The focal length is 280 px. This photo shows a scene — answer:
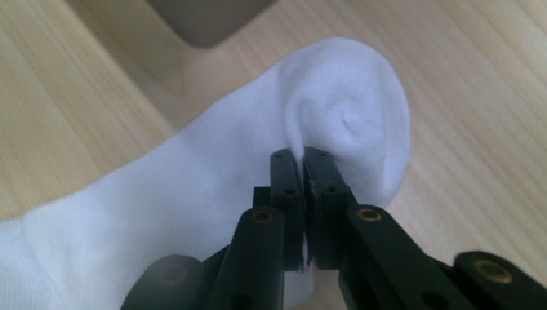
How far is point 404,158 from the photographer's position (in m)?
0.101

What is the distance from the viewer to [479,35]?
0.377 feet

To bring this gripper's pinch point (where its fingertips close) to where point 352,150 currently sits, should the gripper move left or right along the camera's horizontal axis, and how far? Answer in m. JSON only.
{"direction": "right", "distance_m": 0.017}

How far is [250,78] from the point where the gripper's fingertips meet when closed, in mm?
44

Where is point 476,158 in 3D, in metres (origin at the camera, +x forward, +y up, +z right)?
(0.110, -0.001, 0.080)

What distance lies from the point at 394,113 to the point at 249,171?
2.07 inches

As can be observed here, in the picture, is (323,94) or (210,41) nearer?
(323,94)

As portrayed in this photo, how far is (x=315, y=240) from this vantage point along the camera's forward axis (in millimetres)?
79

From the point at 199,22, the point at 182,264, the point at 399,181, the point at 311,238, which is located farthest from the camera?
the point at 199,22

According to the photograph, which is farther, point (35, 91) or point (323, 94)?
point (35, 91)

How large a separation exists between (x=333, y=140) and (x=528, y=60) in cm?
9.2

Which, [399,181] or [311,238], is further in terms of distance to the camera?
[399,181]

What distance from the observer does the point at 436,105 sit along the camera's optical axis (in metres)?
0.113

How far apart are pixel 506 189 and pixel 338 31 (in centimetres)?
9.1

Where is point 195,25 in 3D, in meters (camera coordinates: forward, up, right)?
(0.123, 0.057, -0.034)

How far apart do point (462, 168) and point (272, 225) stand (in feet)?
0.284

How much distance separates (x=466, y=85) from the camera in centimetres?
11.3

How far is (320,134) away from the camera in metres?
0.094

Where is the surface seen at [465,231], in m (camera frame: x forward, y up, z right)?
(0.107, -0.030, 0.074)

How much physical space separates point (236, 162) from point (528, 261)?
0.377ft

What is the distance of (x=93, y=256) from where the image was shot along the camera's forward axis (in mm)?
116

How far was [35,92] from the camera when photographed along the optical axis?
4.93 inches

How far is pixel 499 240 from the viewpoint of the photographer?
0.106 m

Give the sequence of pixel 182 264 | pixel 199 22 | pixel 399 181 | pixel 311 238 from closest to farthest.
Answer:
1. pixel 182 264
2. pixel 311 238
3. pixel 399 181
4. pixel 199 22

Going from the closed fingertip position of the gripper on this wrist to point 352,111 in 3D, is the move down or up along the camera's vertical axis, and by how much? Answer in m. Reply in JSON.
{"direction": "up", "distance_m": 0.021}

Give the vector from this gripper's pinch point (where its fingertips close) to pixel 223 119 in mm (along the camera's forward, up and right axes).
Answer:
(6, 21, -30)

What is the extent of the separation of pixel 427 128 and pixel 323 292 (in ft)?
0.251
